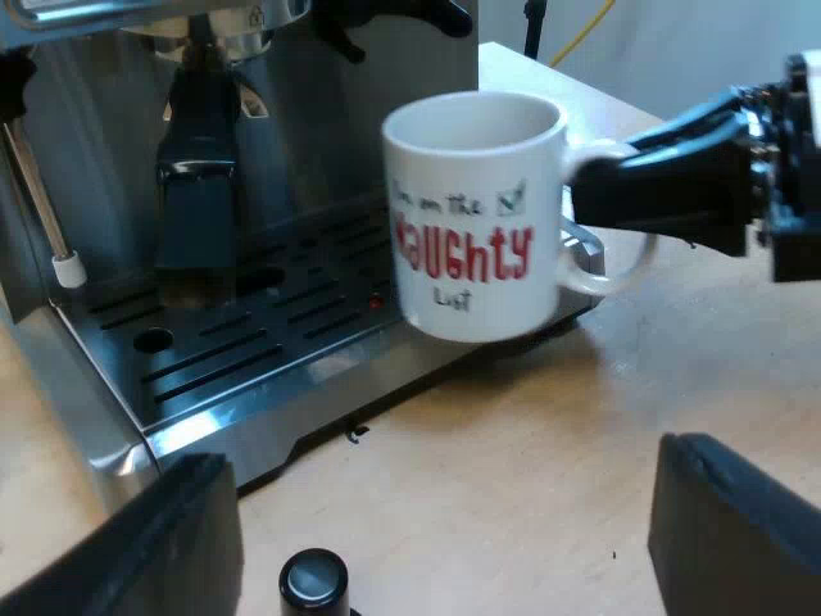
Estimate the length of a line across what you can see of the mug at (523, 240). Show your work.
Physical span ≈ 11.2 cm
Edges: (507, 92), (533, 329)
Apparent span = √((533 - 507)² + (329 - 92)²) = 238 px
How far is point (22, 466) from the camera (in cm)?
38.9
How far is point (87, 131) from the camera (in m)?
0.363
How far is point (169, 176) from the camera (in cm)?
23.8
